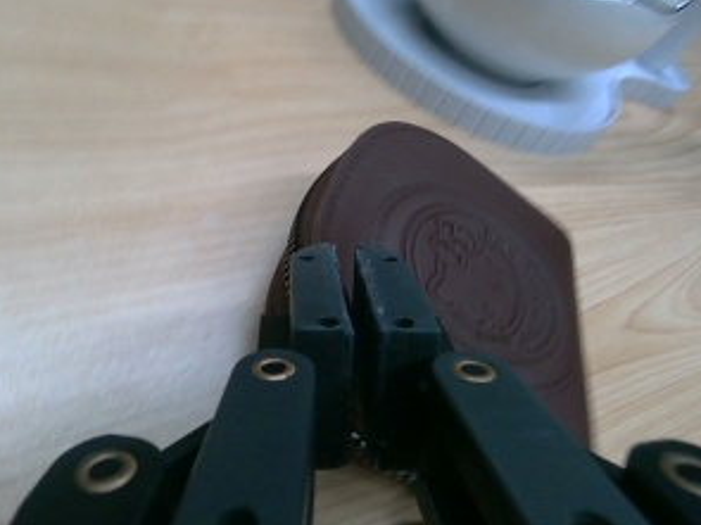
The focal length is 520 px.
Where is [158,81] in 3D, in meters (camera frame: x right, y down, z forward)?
(-0.072, -0.067, 0.185)

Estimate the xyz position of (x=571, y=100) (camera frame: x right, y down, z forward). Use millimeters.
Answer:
(114, -85, 283)

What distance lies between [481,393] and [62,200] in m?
0.126

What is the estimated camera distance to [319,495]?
0.402ft

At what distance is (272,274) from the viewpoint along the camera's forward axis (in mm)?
154

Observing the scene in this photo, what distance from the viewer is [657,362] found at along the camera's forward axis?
0.201 meters

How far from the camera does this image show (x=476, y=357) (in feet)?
0.253

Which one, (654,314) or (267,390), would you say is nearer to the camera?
(267,390)

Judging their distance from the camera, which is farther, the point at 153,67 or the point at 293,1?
the point at 293,1

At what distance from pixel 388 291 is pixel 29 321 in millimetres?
88

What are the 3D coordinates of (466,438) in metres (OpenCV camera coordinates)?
(0.013, 0.021, 0.063)

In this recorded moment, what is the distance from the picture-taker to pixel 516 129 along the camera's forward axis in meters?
0.250

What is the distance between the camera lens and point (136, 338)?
0.125m

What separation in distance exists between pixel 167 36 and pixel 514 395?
19.8cm

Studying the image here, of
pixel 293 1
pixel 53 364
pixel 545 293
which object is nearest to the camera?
pixel 53 364

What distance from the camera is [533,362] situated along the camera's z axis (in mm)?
156

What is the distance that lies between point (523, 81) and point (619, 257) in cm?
9.8

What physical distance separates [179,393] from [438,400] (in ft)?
0.244

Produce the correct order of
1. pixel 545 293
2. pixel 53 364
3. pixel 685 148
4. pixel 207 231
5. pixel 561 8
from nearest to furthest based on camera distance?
pixel 53 364 → pixel 207 231 → pixel 545 293 → pixel 561 8 → pixel 685 148

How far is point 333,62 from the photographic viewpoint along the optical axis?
0.241 meters

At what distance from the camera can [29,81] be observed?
159mm

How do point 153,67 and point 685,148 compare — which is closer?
point 153,67

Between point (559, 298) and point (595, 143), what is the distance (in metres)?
0.148
